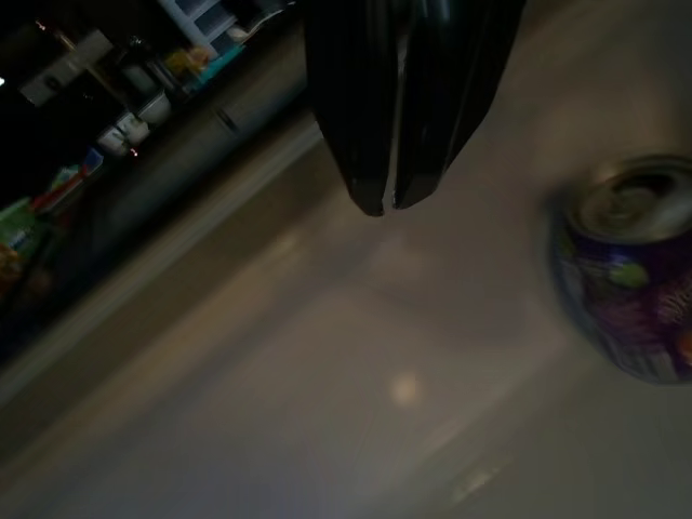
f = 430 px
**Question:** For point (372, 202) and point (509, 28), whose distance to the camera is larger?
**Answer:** Point (372, 202)

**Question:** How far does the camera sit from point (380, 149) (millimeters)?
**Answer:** 74 mm

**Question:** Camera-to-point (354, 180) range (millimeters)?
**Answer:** 81 mm

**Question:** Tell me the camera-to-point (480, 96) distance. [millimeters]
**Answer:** 72 mm

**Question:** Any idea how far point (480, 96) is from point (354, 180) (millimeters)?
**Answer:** 26 mm

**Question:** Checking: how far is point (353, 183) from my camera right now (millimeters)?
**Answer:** 83 mm

